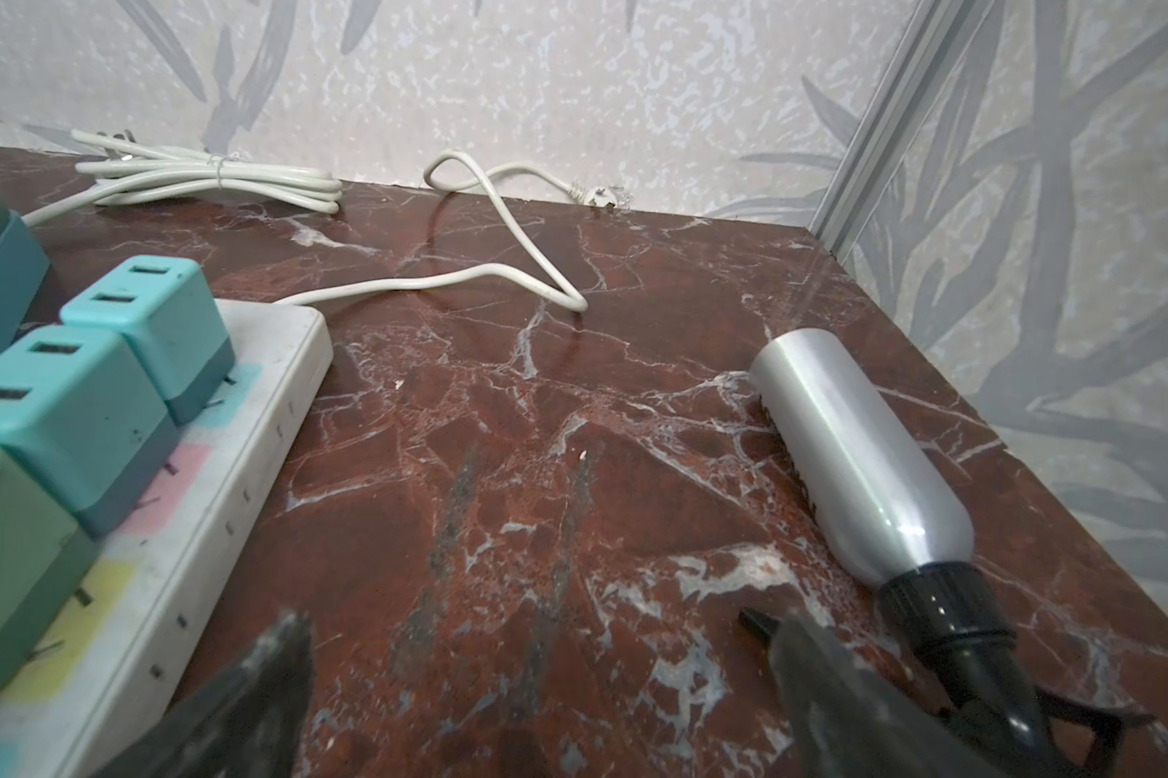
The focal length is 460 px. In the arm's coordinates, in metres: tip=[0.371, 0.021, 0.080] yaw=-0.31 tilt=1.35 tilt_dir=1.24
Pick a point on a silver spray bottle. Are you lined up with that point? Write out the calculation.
Silver spray bottle: at (865, 455)
Going straight down, the gripper lands at: (509, 748)
Error right in the picture ≈ 0.141 m
Error up in the picture ≈ 0.084 m
Picture right, in the arm's axes = (cos(yaw), sin(yaw)) = (cos(-0.31), sin(-0.31)) = (0.952, -0.305)
Picture up, in the arm's axes = (-sin(yaw), cos(yaw)) = (0.305, 0.952)
Move = error right · picture right + error up · picture up = 0.141 · (0.952, -0.305) + 0.084 · (0.305, 0.952) = (0.160, 0.037) m
New position = tip + move = (0.371, 0.021) + (0.160, 0.037) = (0.531, 0.058) m
Length of the move = √(0.160² + 0.037²) = 0.164 m
Lined up (within 0.02 m)? 0.164 ≥ 0.02, so no
